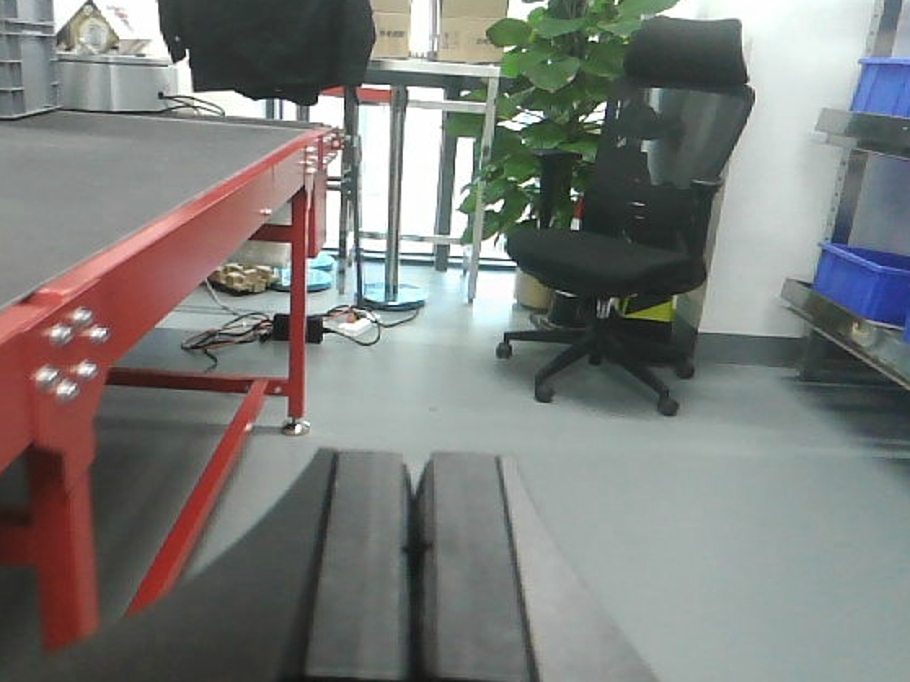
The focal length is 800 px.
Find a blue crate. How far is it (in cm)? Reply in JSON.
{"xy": [896, 85], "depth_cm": 216.0}
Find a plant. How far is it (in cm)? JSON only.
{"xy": [563, 59], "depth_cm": 295.1}
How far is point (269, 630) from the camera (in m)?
0.077
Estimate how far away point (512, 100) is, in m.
2.978
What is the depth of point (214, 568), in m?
0.090
